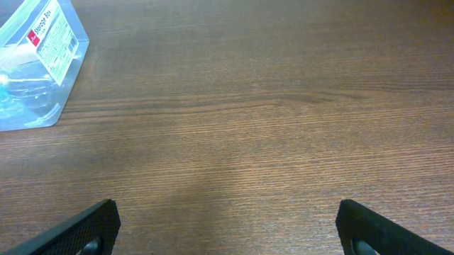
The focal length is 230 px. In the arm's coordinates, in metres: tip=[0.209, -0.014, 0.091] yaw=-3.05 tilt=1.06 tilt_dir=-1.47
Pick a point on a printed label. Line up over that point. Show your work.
Printed label: pixel (51, 35)
Where the gripper would land: (228, 249)
Offset right in the image ~ -0.184 m
Offset up in the image ~ 0.190 m
Image right, in the arm's axes = (cos(yaw), sin(yaw)) = (cos(-3.05), sin(-3.05)) = (-0.996, -0.091)
Image up, in the arm's axes = (-sin(yaw), cos(yaw)) = (0.091, -0.996)
Move = offset right * image right + offset up * image up = -0.184 * (-0.996, -0.091) + 0.190 * (0.091, -0.996) = (0.201, -0.172) m
Goal = tip + move = (0.209, -0.014) + (0.201, -0.172) = (0.410, -0.186) m
Length of the move = sqrt(0.201**2 + (-0.172)**2) = 0.265 m
Lined up before the move (within 0.02 m)? 0.265 >= 0.02, so no
